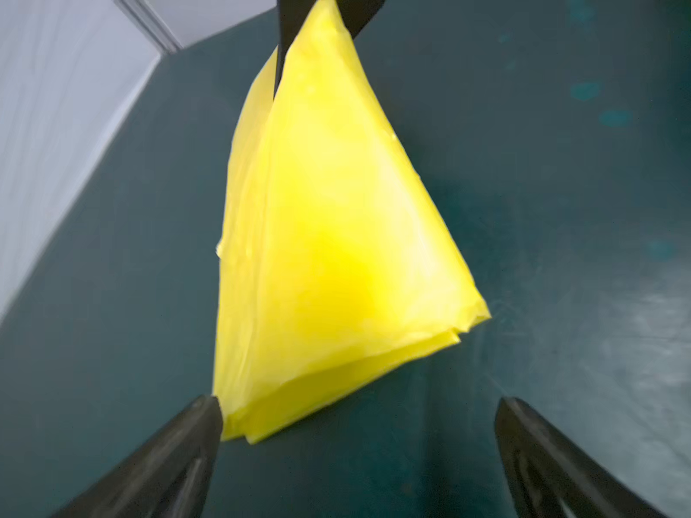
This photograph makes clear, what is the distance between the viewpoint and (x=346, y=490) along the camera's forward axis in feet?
0.51

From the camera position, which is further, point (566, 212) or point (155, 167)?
point (155, 167)

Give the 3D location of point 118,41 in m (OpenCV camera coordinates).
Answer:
(-0.414, -0.373, 0.543)

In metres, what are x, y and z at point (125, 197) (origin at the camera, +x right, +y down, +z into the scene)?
(-0.263, -0.070, 0.360)

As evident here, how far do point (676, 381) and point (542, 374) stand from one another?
51 mm

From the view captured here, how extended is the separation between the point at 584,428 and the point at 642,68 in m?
0.21

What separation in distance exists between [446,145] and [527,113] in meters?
0.06

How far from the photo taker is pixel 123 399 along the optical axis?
0.23 m

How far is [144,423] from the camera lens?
0.22m

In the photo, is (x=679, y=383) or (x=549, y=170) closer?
(x=679, y=383)

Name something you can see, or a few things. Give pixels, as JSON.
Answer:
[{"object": "raincoat", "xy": [339, 252]}]

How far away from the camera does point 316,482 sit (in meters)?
0.16

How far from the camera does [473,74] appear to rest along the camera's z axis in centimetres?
22.7

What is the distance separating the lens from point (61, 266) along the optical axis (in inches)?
13.87

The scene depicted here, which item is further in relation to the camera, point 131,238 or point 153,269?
point 131,238

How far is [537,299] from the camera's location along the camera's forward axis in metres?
0.15

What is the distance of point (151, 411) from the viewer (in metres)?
0.22

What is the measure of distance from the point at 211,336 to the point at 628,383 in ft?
0.82
